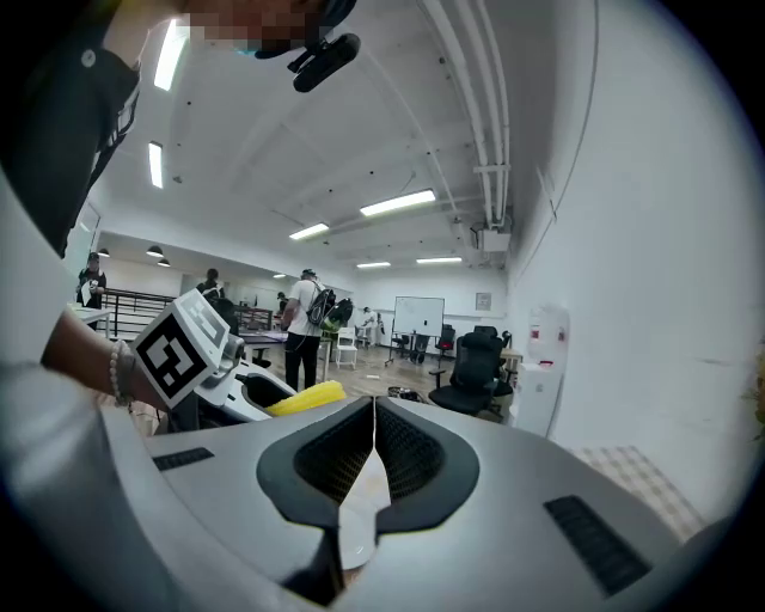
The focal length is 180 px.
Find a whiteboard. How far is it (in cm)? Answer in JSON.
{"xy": [418, 316], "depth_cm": 414.5}
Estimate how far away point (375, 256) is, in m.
5.468
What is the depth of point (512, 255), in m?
3.726
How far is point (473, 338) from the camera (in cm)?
178.9
